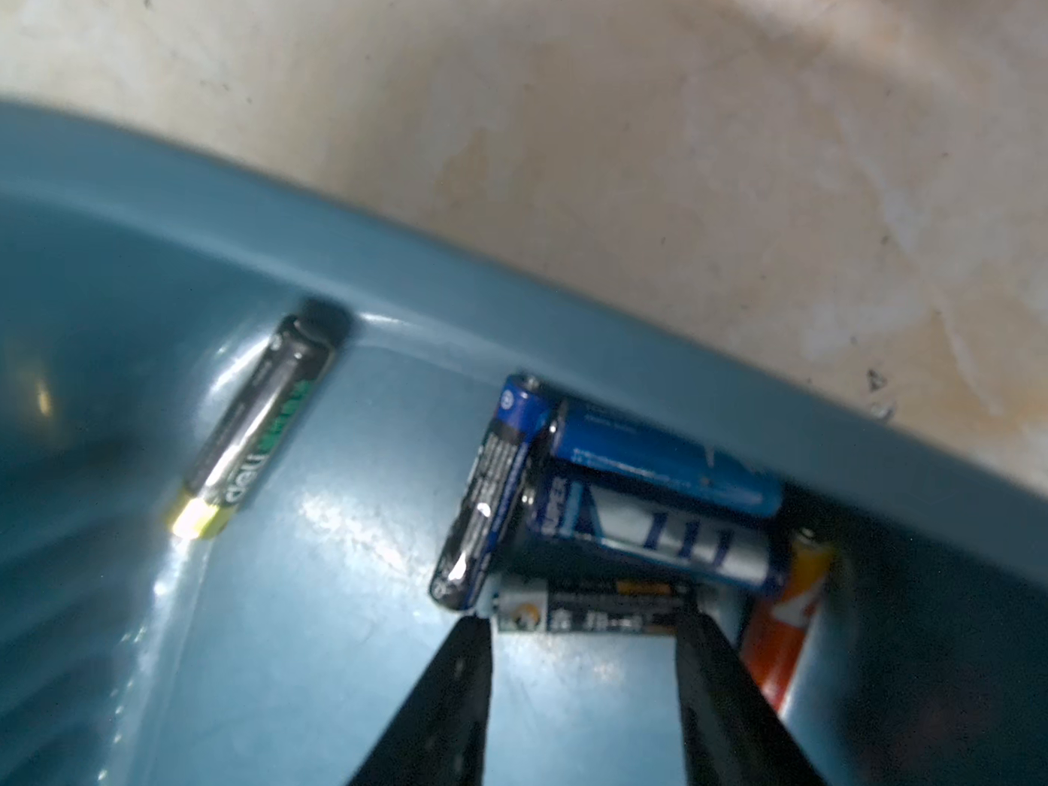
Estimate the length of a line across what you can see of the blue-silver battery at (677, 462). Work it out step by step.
Physical span ≈ 4.2 cm
Edge pixels: (554, 424), (782, 495)
Apparent span = sqrt((782 - 554)^2 + (495 - 424)^2) = 239 px
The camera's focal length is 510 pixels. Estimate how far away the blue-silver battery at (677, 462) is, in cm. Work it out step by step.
Distance = focal length * physical span / apparent span = 510 * 4.2 / 239 = 9.0 cm
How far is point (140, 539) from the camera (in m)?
0.10
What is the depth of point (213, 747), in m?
0.11
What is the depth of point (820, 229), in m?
0.09
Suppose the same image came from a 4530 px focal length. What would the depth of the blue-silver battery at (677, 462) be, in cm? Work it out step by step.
Distance = focal length * physical span / apparent span = 4530 * 4.2 / 239 = 79.6 cm
